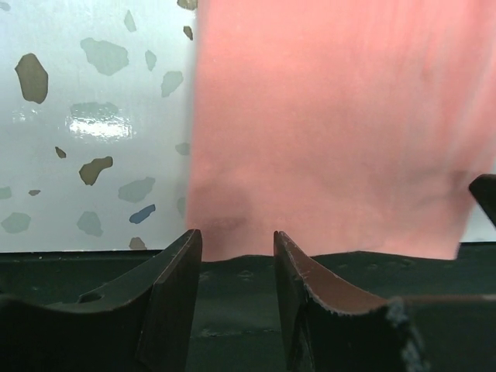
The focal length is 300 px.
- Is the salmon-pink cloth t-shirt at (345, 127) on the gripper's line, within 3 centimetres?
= nope
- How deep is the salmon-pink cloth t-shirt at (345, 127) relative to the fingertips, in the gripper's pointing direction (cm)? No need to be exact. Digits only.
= 5
